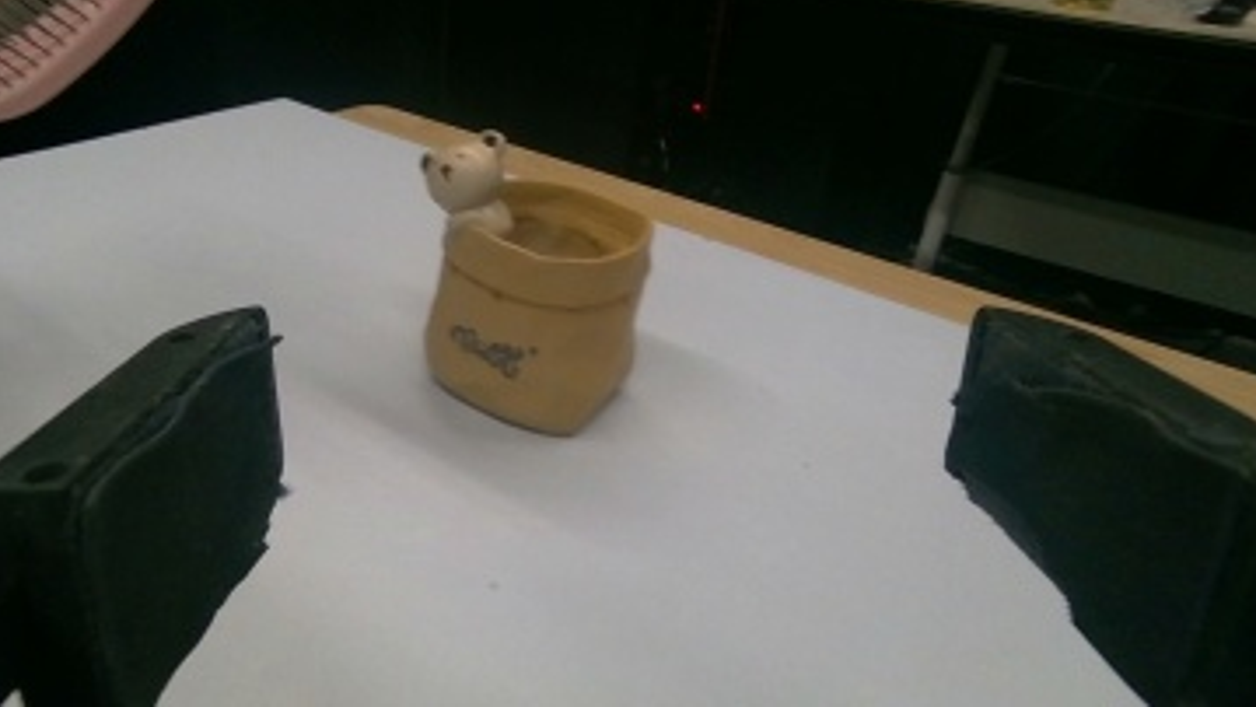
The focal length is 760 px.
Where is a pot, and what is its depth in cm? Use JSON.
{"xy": [537, 302], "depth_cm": 26.5}
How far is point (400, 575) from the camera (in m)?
0.232
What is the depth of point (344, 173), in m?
0.515
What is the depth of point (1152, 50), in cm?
87.0
